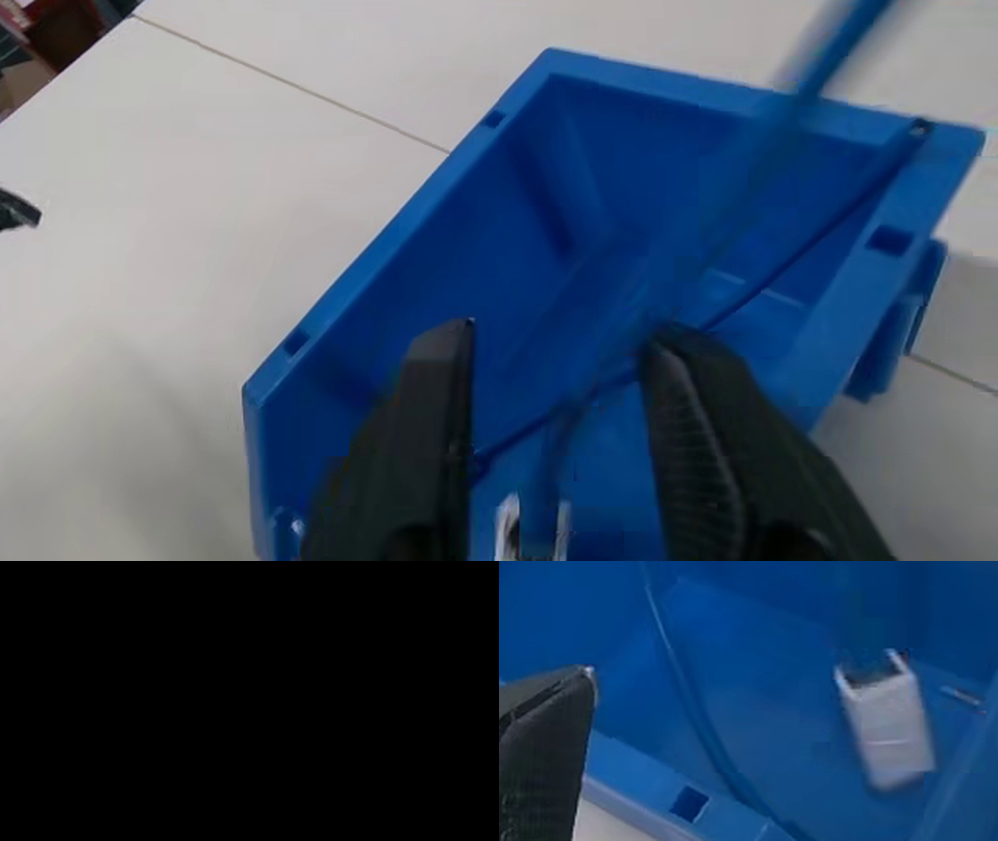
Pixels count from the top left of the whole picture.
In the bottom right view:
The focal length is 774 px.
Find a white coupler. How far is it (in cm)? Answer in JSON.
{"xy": [882, 723], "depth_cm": 22.0}
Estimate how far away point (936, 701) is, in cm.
25.1
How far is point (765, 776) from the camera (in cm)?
24.8
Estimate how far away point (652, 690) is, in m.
0.273
